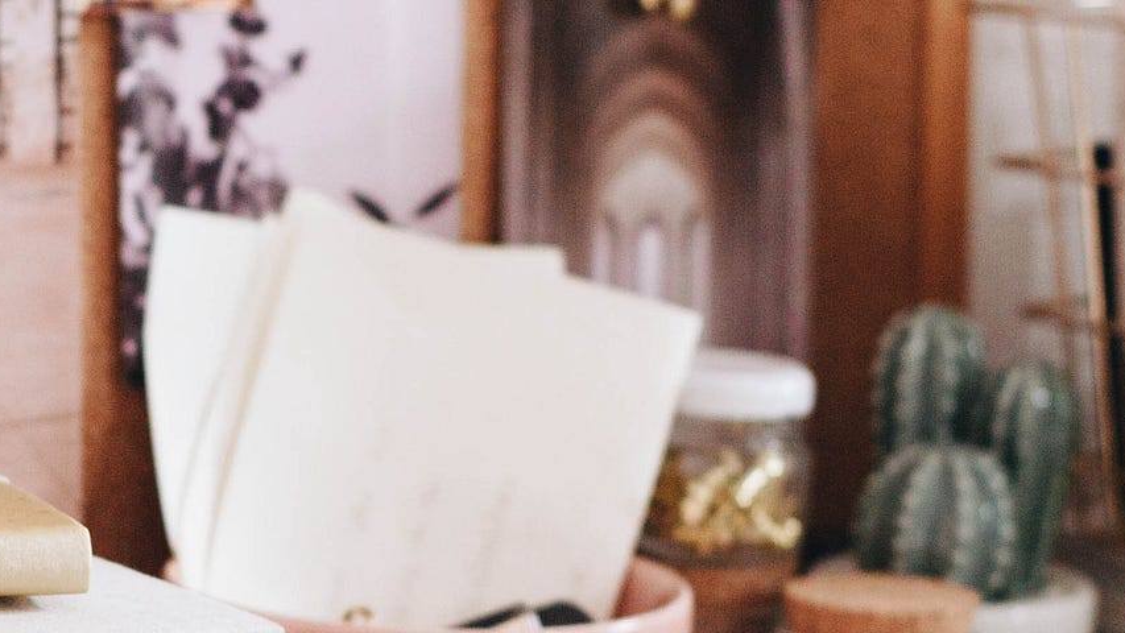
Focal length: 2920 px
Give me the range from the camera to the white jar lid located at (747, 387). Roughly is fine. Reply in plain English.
From the viewpoint of this photo, the white jar lid located at (747, 387) is 90 centimeters away.
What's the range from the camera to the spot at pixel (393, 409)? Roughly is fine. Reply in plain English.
The z-distance from the camera to the spot at pixel (393, 409) is 87 centimeters.
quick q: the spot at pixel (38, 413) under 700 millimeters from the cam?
no
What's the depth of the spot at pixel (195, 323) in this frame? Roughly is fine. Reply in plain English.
From the viewpoint of this photo, the spot at pixel (195, 323) is 87 centimeters away.
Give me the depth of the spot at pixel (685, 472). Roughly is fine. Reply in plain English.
From the lens, the spot at pixel (685, 472) is about 92 centimeters away.
